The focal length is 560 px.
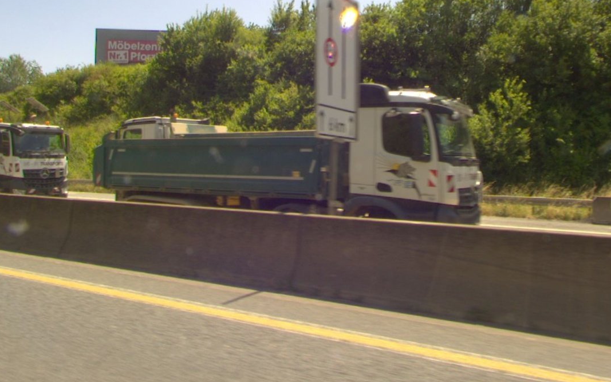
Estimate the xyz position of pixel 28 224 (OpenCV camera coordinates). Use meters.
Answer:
(-4.40, 0.50, 8.98)

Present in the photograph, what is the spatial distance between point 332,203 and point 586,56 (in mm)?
20360

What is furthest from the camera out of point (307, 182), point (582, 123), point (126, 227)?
point (582, 123)

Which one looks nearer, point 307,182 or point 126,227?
point 126,227

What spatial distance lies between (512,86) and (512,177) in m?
5.67

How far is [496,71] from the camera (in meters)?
30.1

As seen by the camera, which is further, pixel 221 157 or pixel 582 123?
pixel 582 123

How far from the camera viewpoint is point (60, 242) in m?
8.43

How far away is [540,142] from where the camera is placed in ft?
86.3

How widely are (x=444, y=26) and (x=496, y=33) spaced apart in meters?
3.61

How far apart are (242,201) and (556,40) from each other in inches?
900

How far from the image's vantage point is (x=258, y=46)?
44.9m

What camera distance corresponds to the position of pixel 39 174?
20205 mm

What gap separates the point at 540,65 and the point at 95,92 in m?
41.9

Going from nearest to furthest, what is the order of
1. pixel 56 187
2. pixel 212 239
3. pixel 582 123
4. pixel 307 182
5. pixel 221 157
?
1. pixel 212 239
2. pixel 307 182
3. pixel 221 157
4. pixel 56 187
5. pixel 582 123

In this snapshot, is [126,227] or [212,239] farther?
[126,227]

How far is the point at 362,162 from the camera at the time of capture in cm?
1027

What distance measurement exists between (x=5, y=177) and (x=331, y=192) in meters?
14.3

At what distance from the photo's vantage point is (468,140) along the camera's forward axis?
34.5 feet

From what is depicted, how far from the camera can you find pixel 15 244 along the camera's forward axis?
29.2ft

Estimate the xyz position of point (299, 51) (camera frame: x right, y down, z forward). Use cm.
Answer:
(-42, -924, 3809)

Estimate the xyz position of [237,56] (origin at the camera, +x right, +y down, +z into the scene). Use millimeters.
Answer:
(-5522, -10539, 45162)

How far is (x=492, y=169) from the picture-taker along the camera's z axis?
25.9 meters
